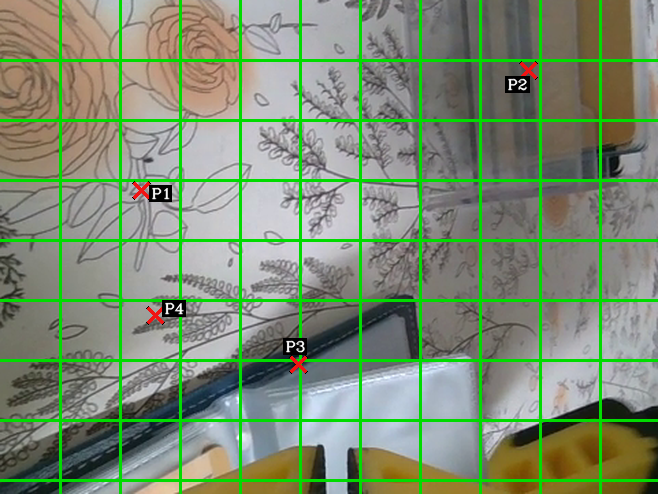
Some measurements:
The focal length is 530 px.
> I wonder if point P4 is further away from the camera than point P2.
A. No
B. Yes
A.
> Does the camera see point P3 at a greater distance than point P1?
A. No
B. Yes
B.
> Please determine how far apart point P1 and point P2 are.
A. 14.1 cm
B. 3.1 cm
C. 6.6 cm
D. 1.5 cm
A.
